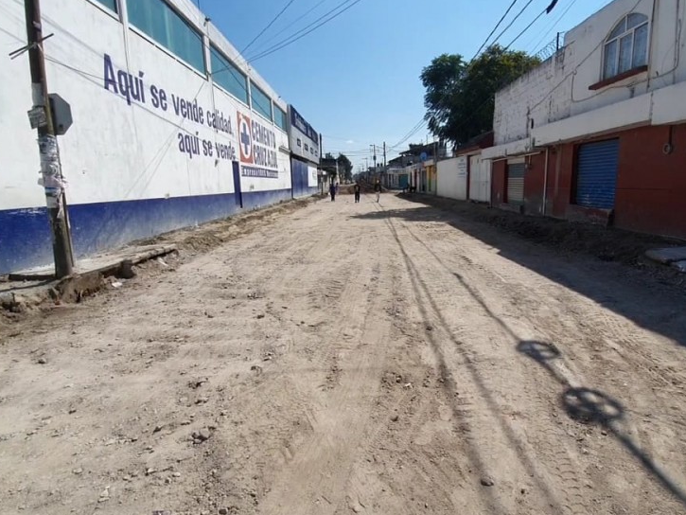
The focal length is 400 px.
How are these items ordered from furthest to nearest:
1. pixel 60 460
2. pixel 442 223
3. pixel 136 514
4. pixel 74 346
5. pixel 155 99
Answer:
pixel 442 223 > pixel 155 99 > pixel 74 346 > pixel 60 460 > pixel 136 514

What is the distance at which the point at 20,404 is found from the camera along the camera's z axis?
334 centimetres

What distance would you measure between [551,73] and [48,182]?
52.3 feet

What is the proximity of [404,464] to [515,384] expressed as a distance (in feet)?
4.48

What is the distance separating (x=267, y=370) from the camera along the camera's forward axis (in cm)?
376

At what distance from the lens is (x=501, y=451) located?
8.39ft

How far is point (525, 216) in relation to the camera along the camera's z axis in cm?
1574

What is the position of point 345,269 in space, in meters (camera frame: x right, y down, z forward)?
(0.06, 0.23, 7.91)

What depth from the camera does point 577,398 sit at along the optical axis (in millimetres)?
3099

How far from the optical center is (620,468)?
2361 millimetres

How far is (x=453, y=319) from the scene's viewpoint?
4.91m

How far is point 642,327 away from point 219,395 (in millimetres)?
4610

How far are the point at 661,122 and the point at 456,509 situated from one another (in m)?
10.1

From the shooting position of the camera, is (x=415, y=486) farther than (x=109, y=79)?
No

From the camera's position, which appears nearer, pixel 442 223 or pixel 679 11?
pixel 679 11

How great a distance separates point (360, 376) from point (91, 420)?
2.12 m

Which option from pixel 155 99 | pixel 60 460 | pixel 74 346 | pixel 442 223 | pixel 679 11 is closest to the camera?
pixel 60 460

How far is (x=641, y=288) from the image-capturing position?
6103 mm

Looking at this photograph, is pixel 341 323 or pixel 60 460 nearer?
pixel 60 460

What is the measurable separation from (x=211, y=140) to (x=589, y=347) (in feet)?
50.0

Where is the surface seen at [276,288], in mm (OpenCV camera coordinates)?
(-1076, 504, 6608)

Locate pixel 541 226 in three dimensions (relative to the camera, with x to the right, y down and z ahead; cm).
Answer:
(627, -96, 1262)

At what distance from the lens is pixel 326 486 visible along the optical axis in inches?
91.6
